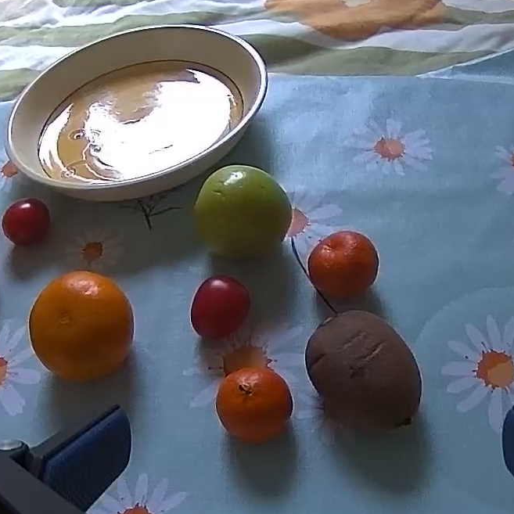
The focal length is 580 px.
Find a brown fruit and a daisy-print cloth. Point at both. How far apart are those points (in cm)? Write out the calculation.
Brown fruit: at (362, 369), depth ~ 26.7 cm
Daisy-print cloth: at (461, 197), depth ~ 37.9 cm
Offset across the image ~ 12.2 cm
Depth offset = 37.9 - 26.7 = 11.2 cm
Total distance = sqrt(offset across the image**2 + depth offset**2) = sqrt(12.2**2 + 11.2**2) = 16.6 cm
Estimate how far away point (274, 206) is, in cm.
32.4
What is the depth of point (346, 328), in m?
0.28
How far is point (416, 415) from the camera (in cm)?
28.9
